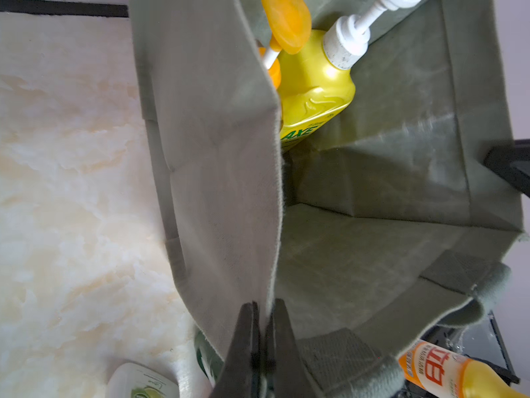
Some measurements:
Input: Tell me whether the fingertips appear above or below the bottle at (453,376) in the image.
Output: above
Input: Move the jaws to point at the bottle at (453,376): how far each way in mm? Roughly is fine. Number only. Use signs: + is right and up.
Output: [+231, -214]
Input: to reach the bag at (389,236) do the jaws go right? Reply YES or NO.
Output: YES
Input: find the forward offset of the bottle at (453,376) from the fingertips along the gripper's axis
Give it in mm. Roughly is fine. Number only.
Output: 79
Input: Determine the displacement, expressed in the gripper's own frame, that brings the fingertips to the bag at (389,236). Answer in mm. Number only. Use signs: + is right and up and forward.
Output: [+130, -49, +115]
